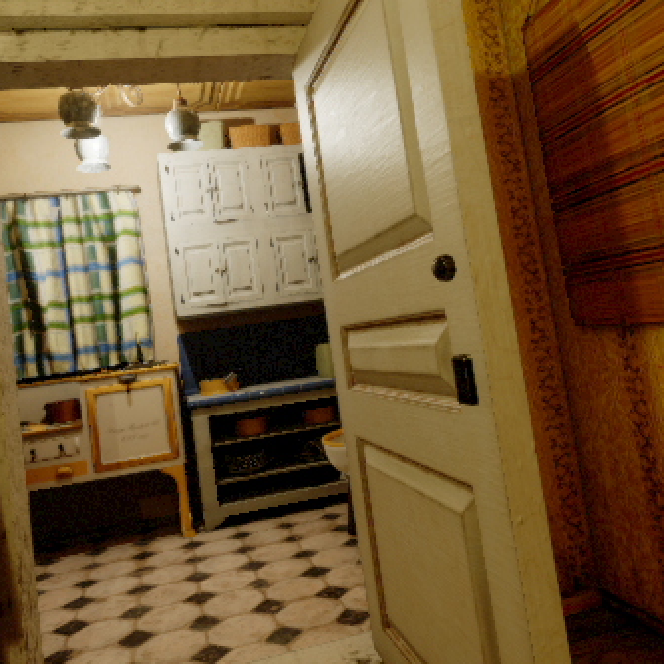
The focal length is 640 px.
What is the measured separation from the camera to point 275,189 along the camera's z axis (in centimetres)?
437

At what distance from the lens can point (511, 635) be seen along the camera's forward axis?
1.29 metres

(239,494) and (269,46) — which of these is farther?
(239,494)

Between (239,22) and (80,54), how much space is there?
55 centimetres

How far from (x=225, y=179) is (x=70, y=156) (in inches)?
48.1

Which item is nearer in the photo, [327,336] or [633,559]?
[633,559]

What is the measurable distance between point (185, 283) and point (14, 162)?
5.18 ft

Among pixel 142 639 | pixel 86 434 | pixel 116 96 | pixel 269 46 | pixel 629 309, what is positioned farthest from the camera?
pixel 116 96

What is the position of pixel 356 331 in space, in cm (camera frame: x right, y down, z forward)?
(8, -1, 204)

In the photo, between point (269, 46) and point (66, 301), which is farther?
point (66, 301)

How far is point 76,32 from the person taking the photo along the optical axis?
6.55 feet

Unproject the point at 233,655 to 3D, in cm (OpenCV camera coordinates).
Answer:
(-37, 117, 243)

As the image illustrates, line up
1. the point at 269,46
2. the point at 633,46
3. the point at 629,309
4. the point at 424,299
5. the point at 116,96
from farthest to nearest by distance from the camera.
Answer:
the point at 116,96, the point at 269,46, the point at 629,309, the point at 633,46, the point at 424,299

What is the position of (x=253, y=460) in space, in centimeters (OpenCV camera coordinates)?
(-53, 82, 426)

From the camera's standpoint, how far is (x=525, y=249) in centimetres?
243

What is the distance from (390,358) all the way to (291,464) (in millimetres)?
2824

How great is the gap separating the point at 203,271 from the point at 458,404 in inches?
121

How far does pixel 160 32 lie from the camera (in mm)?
2066

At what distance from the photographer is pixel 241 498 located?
4.23 m

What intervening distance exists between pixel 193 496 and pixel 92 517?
2.29 feet

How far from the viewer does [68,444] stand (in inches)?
151

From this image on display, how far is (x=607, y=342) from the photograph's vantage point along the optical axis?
219cm

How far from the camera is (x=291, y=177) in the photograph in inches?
173
